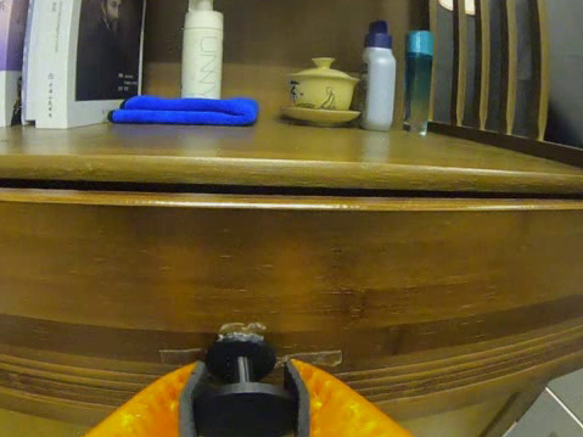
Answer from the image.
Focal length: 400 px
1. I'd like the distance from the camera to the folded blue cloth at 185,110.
~14.1 in
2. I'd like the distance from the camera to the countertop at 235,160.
~6.9 in
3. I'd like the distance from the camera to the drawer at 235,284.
~6.0 in
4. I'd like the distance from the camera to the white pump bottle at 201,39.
~14.6 in
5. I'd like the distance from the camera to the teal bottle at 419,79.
~17.1 in
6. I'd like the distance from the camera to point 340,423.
~3.9 in
